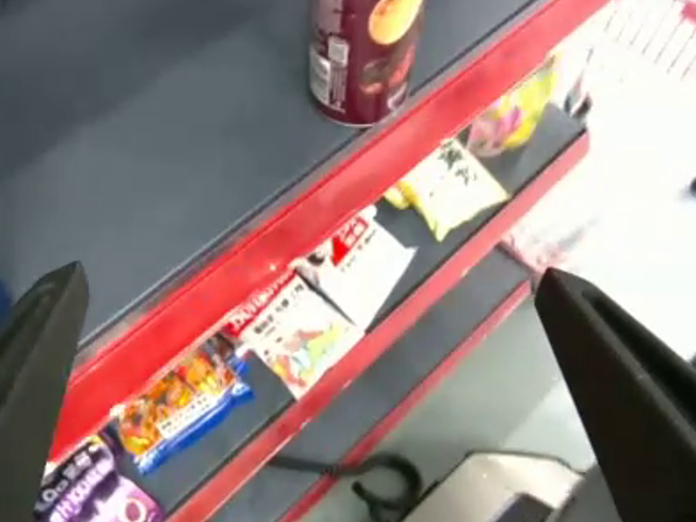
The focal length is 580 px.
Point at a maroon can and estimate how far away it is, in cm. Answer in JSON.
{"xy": [366, 11], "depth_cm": 31.8}
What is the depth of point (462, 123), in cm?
42.8
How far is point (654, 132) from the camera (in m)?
1.450
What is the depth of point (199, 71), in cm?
42.1
